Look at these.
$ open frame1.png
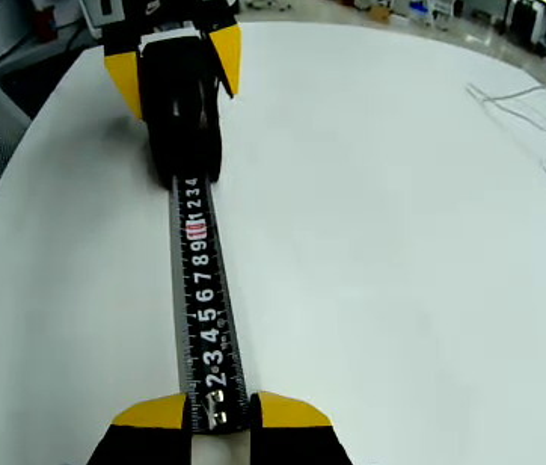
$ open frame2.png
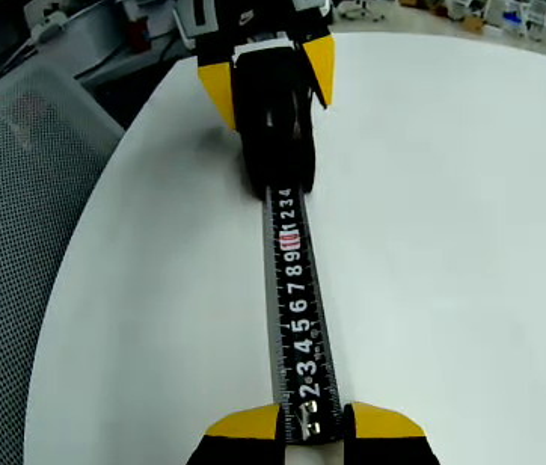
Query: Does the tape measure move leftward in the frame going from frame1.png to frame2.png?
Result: no
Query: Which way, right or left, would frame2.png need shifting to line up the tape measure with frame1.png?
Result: left
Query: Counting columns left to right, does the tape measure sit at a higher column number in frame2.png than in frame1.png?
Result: yes
